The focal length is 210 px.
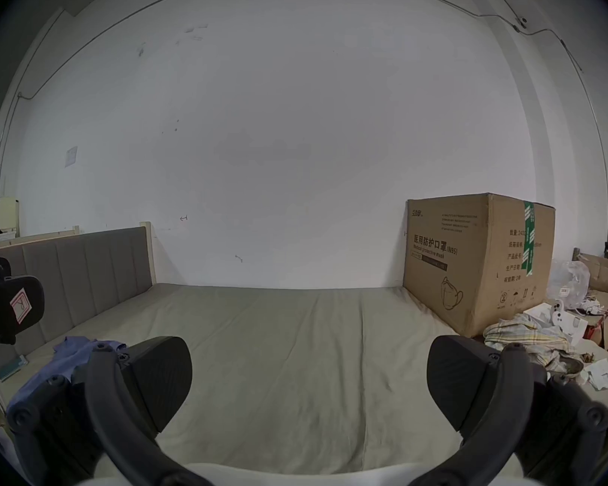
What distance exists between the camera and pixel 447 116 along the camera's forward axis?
987 mm

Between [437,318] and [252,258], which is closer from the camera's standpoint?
[437,318]

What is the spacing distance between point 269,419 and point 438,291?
2.598ft

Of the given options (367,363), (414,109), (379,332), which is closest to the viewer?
(367,363)

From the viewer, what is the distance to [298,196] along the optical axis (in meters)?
1.075

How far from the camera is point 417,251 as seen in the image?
0.985 m

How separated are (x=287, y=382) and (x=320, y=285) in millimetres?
718

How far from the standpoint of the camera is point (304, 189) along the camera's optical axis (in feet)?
3.511

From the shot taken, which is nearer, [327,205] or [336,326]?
[336,326]

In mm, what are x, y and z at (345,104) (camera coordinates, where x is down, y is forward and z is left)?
(-762, 998, -226)

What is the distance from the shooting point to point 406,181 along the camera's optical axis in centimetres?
106.2

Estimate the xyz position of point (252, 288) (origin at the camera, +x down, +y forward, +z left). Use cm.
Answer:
(24.8, 111.5, 27.8)

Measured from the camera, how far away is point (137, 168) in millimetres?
1027

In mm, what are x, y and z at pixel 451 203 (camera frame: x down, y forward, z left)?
(-154, 690, -573)

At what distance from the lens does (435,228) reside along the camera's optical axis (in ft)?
2.664

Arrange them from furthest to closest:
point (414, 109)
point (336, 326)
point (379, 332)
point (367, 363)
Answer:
1. point (414, 109)
2. point (336, 326)
3. point (379, 332)
4. point (367, 363)

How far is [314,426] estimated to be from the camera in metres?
0.309

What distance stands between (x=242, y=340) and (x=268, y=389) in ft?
0.779

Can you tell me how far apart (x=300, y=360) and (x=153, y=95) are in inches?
66.67

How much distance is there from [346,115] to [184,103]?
3.187 ft

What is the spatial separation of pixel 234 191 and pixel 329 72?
0.882 meters

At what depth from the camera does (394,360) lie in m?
0.507

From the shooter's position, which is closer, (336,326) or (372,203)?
(336,326)
